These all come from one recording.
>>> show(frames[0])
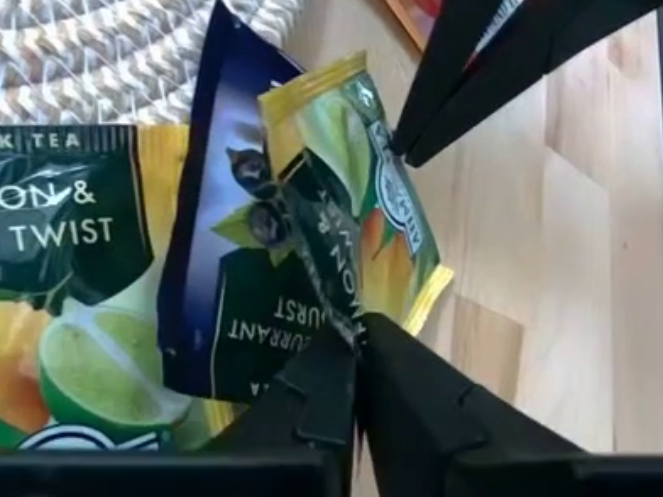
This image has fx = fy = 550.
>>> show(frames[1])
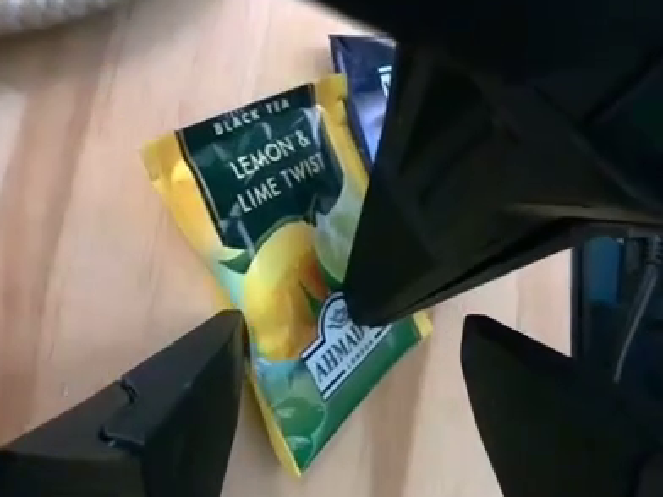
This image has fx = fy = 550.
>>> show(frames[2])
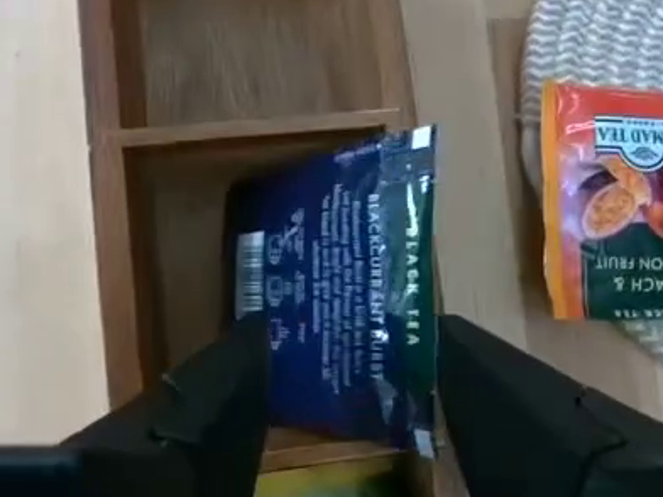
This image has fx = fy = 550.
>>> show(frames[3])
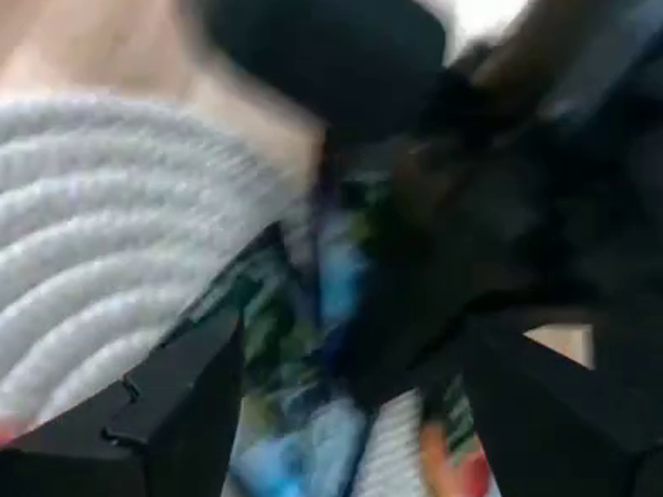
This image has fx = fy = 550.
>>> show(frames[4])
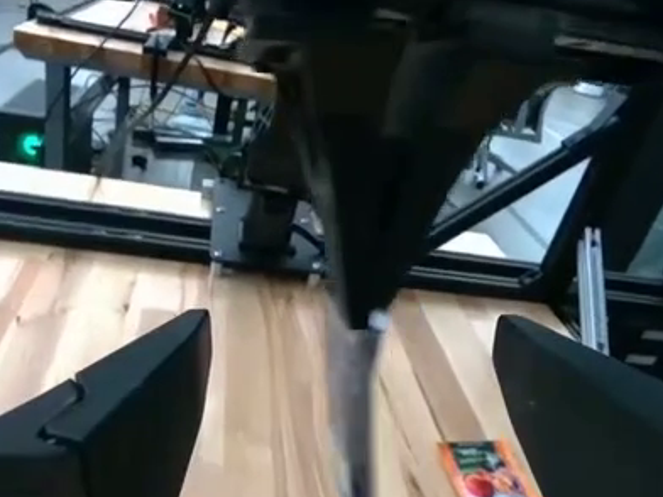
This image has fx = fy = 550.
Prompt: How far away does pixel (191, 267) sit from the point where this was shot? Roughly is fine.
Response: Around 586 mm.

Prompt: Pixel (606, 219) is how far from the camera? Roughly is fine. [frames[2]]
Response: Around 174 mm.

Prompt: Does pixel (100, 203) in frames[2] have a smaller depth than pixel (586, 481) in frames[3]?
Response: No.

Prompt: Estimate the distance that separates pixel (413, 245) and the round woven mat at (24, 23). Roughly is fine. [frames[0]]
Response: Around 93 mm.

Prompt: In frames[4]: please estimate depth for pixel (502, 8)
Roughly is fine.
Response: Around 123 mm.

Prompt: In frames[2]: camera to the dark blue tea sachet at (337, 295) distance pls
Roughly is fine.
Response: Around 127 mm.

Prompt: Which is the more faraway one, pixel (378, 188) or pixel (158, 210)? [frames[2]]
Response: Pixel (158, 210).

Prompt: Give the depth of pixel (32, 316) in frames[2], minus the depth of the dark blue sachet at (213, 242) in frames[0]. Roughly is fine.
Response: 61 mm.

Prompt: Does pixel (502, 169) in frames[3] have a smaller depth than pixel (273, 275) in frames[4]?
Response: Yes.

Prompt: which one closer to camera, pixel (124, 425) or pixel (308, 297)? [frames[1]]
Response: Pixel (124, 425).

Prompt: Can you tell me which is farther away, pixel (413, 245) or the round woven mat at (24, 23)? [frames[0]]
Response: Pixel (413, 245).

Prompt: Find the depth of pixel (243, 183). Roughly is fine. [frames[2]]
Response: Around 157 mm.

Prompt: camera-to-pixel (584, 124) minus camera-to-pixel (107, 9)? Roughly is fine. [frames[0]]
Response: Around 120 mm.

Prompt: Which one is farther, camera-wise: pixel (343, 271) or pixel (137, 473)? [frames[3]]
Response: Pixel (343, 271).

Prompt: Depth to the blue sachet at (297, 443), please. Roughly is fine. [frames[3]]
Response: Around 149 mm.

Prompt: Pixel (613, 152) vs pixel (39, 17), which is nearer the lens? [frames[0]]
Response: Pixel (39, 17).

